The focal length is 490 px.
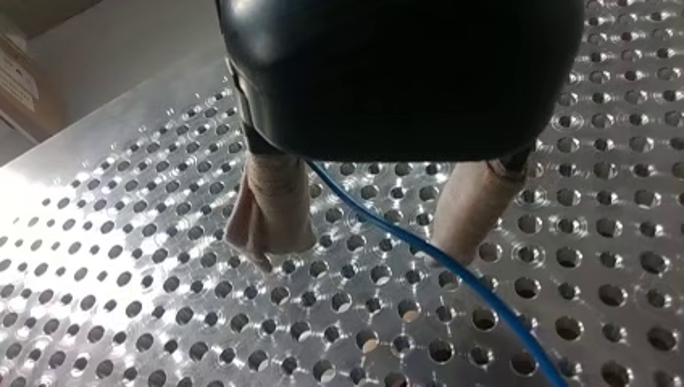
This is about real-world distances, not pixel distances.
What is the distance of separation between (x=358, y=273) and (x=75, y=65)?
6.550ft

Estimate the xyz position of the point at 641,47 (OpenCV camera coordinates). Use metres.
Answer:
(0.141, -0.077, 0.235)

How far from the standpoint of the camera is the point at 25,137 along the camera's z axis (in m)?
1.373

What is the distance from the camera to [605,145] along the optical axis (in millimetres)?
209

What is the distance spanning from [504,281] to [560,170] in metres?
0.058

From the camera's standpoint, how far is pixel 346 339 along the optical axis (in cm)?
19.0

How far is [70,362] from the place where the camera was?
220 millimetres

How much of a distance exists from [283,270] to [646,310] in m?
0.140

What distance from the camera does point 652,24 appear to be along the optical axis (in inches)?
9.51

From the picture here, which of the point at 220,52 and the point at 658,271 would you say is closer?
the point at 658,271

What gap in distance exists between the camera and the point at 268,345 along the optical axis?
19.8 cm

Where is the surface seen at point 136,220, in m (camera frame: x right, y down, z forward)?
(-0.112, 0.006, 0.261)

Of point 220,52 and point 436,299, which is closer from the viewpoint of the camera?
point 436,299

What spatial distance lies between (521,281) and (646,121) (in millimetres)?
93

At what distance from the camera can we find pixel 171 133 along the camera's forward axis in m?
0.297

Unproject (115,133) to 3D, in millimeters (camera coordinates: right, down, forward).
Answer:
(-148, -48, 313)

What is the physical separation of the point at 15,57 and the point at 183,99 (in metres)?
1.653

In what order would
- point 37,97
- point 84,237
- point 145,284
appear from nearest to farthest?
1. point 145,284
2. point 84,237
3. point 37,97

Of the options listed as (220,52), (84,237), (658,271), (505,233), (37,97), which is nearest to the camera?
(658,271)

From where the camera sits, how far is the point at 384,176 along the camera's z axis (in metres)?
0.232

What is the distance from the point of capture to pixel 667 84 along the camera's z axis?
219 millimetres

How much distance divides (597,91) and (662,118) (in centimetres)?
3.0

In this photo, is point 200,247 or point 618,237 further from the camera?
point 200,247
